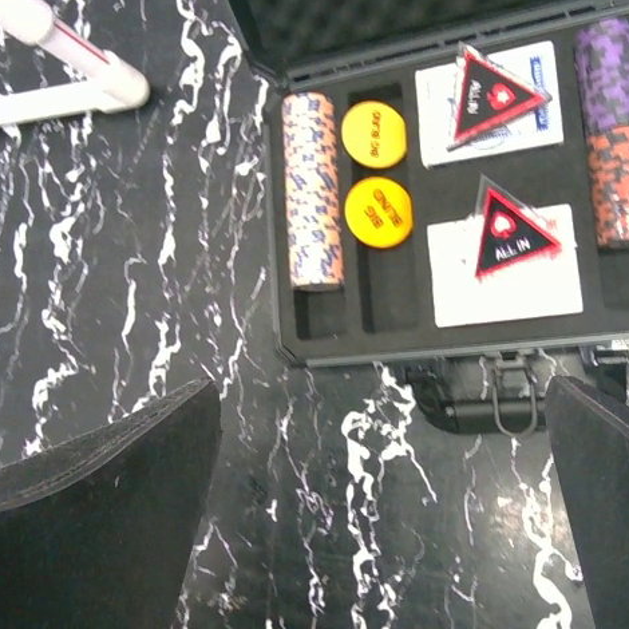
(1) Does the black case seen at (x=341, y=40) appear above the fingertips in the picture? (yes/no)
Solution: Yes.
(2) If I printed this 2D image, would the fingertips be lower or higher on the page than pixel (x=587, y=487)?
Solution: The fingertips are higher in the 2D image.
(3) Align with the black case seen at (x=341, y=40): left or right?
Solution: Should be left.
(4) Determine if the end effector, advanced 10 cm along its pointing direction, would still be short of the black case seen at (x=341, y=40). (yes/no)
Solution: yes
